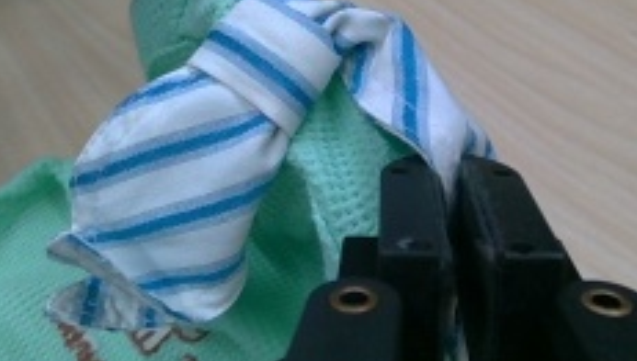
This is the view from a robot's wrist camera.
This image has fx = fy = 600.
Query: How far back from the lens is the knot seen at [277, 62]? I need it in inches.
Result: 3.8 inches
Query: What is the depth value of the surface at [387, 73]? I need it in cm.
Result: 10.9 centimetres
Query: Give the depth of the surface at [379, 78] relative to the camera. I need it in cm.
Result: 10.8 centimetres
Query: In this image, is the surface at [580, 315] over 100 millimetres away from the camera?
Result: no
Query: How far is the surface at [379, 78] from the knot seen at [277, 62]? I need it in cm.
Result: 2.1 centimetres
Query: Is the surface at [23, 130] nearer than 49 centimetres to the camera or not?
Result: yes
